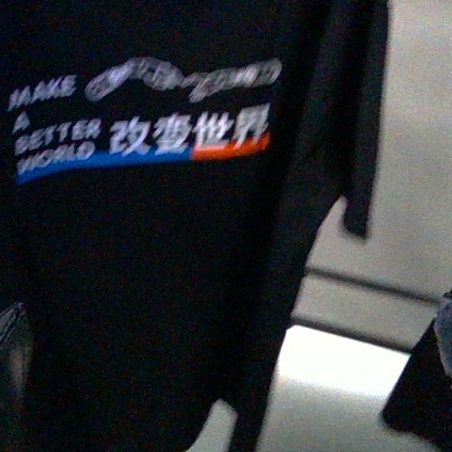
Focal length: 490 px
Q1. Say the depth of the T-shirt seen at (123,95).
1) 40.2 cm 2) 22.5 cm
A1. 1

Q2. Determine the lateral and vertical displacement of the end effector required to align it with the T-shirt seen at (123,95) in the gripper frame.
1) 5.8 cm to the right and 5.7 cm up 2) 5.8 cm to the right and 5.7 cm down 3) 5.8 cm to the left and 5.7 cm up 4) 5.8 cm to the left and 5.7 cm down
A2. 4

